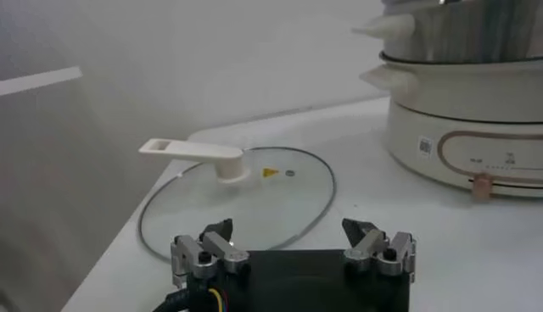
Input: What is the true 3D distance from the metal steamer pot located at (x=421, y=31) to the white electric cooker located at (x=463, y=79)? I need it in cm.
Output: 6.4 centimetres
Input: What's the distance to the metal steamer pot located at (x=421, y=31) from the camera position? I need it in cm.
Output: 28.1 centimetres
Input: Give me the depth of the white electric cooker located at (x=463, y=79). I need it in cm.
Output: 26.3 centimetres
